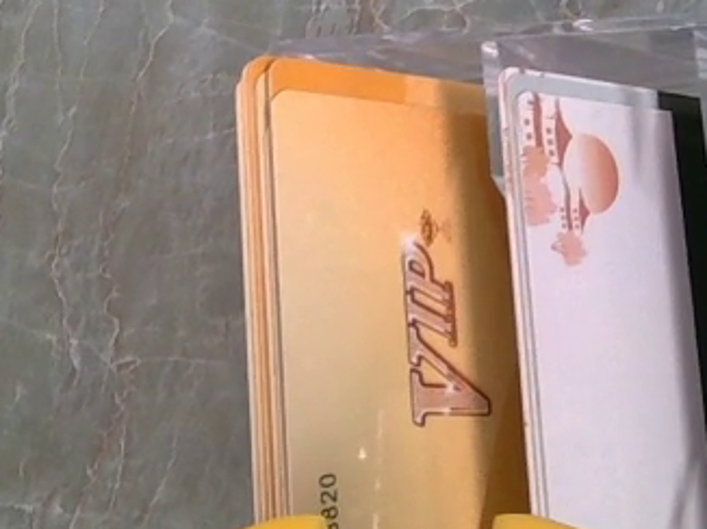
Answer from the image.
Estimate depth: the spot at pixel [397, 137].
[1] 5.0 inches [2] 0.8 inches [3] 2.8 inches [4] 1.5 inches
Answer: [1]
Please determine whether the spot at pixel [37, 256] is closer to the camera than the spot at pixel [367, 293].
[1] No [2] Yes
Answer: [1]
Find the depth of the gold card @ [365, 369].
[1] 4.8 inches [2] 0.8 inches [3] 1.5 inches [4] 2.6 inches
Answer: [1]
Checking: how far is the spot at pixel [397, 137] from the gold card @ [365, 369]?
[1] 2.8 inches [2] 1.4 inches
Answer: [2]
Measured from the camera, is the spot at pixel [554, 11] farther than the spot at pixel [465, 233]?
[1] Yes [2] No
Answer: [1]
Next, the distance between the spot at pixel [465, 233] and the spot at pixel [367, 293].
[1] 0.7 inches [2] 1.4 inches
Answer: [1]
